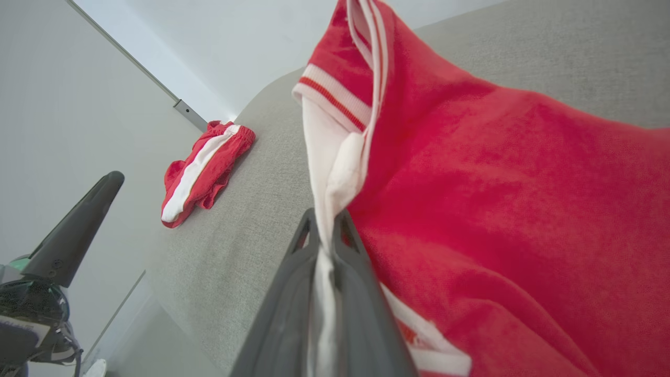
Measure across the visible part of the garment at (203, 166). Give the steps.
Real size ≈ 17.9 cm
Edge pixels: (164, 225), (233, 123)
Size in the image = √((233 - 164)² + (225 - 123)²) = 123 px
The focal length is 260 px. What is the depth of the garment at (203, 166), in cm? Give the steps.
Depth = focal length × real size / size in the image = 260 × 17.9 / 123 = 37.8 cm
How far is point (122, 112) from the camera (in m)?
0.885
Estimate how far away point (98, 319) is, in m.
0.885
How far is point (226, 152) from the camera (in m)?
0.357
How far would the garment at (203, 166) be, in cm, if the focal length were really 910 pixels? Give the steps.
Depth = focal length × real size / size in the image = 910 × 17.9 / 123 = 132.4 cm
